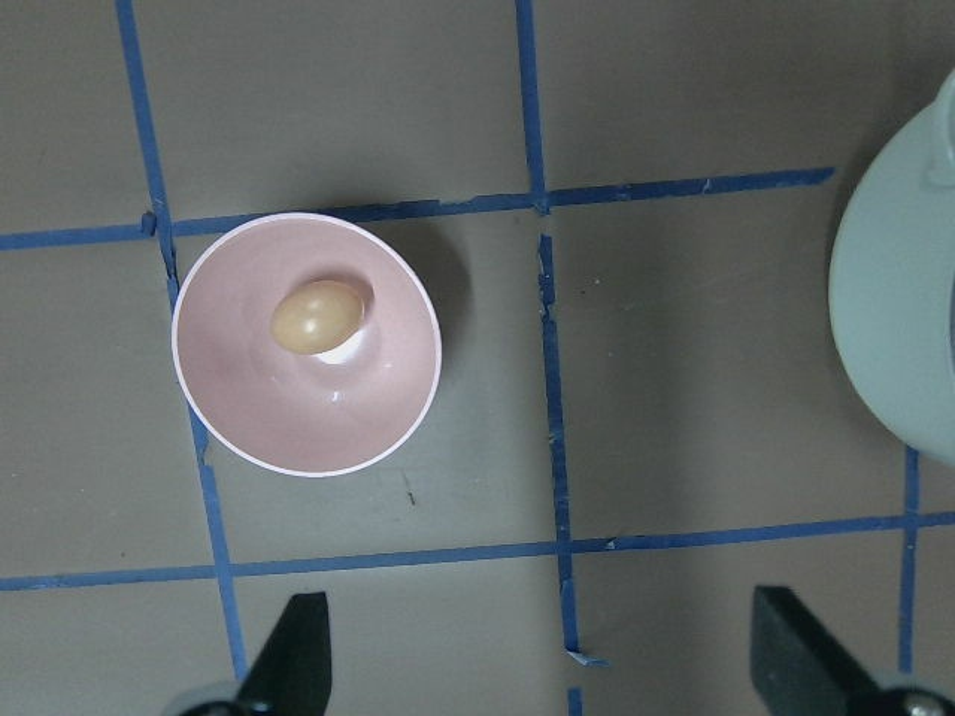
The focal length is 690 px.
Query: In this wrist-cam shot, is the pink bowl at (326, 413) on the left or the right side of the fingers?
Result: left
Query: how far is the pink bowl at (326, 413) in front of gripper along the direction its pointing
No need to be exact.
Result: ~11 inches
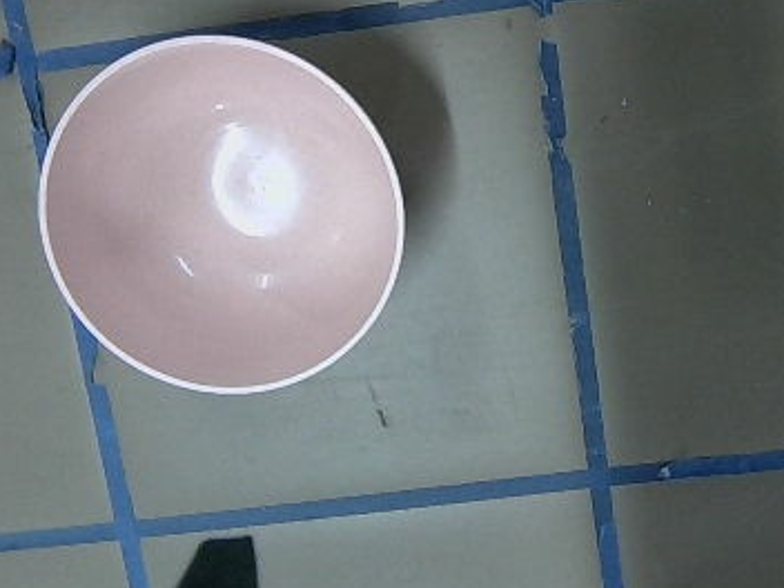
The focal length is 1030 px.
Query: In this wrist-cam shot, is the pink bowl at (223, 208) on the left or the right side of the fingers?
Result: left
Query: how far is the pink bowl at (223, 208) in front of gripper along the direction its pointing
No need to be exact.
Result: ~13 inches
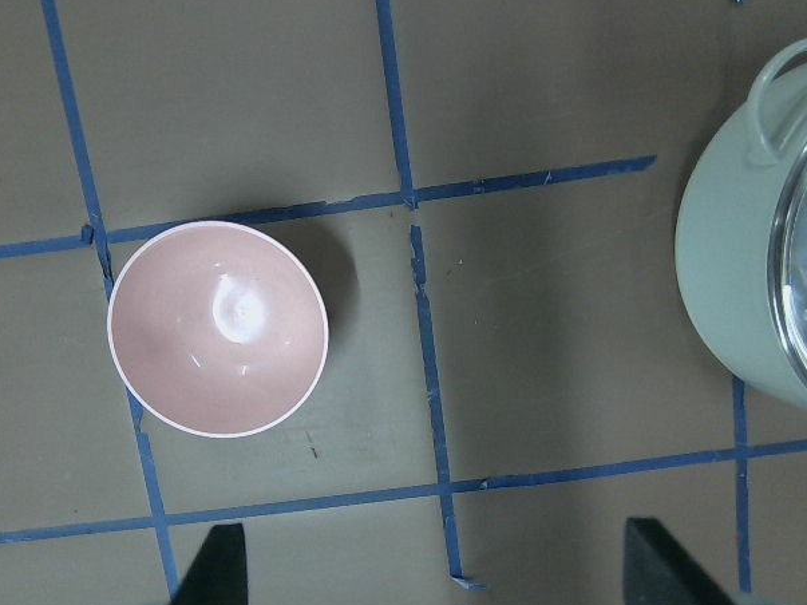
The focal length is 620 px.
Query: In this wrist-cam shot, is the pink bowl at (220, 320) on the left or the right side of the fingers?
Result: left
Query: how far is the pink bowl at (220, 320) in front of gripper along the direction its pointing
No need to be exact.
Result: ~13 inches
